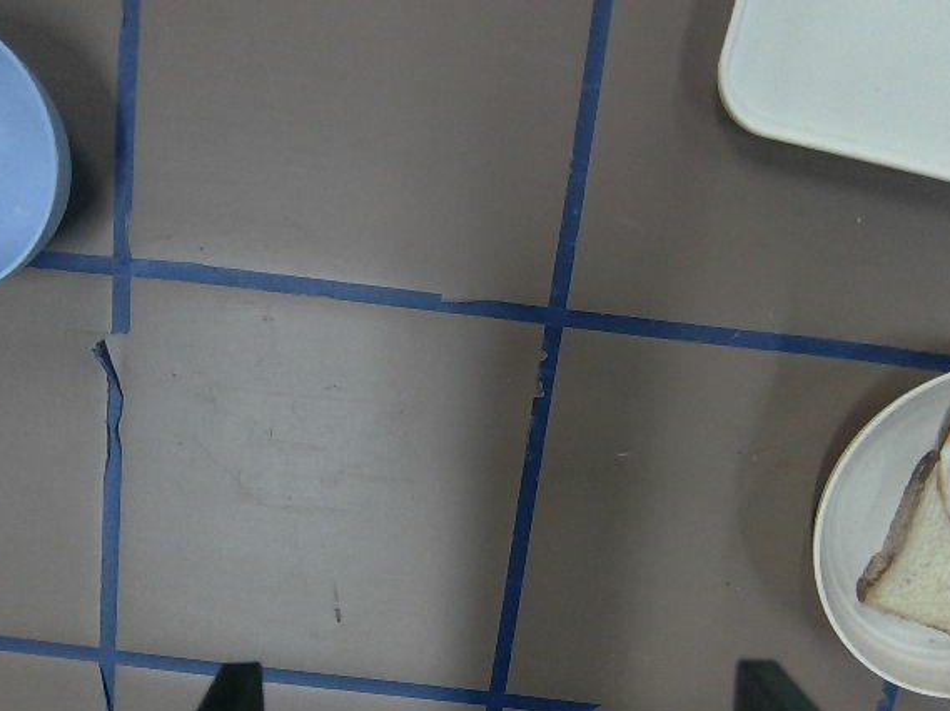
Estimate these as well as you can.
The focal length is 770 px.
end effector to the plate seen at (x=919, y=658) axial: 11.3 inches
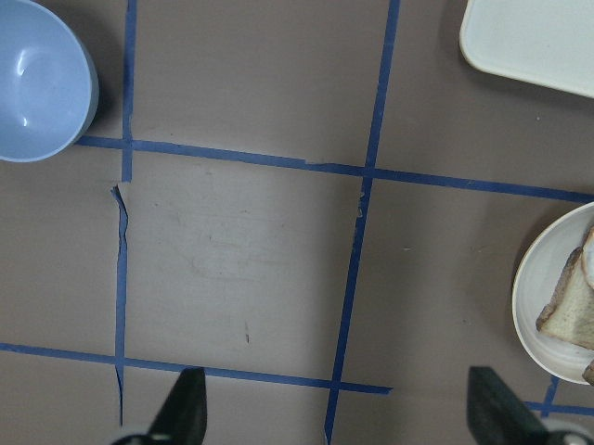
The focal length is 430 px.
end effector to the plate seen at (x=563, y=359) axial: 11.3 inches
